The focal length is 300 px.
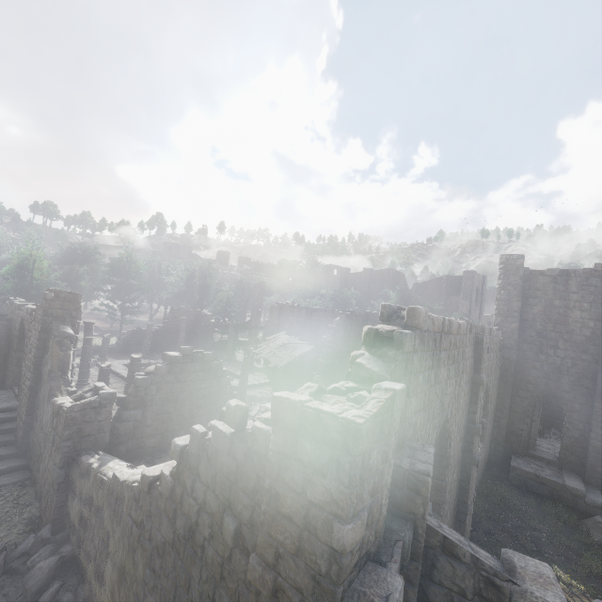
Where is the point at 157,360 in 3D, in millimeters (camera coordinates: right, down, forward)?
(-12837, 5345, 26938)

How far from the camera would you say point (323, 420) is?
3.59 metres

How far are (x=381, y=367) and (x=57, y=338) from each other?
13937 mm

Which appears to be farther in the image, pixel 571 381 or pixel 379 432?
pixel 571 381

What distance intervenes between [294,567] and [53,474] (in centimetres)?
988

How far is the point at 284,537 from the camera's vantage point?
12.5 feet

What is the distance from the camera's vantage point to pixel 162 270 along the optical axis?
5638 centimetres

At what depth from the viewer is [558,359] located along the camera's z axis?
57.7 ft

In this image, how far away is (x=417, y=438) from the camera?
20.8ft

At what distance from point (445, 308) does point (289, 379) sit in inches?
994

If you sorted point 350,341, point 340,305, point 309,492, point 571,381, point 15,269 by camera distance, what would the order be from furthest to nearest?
point 340,305, point 15,269, point 350,341, point 571,381, point 309,492

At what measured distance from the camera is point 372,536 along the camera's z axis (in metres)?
3.95

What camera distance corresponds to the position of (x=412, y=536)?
15.4ft

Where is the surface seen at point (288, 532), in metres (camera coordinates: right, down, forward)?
(-0.16, 2.90, 3.77)

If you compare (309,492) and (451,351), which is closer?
(309,492)

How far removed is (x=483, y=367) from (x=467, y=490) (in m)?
4.44

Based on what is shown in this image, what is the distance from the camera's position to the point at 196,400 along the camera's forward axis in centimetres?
1334

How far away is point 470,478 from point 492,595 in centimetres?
741

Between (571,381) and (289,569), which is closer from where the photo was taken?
(289,569)

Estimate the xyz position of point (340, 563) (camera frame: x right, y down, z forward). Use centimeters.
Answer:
(43, 289, 331)

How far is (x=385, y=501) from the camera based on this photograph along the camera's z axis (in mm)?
4180

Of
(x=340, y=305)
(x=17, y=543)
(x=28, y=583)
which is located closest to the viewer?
(x=28, y=583)

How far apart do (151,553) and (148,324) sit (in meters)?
24.7
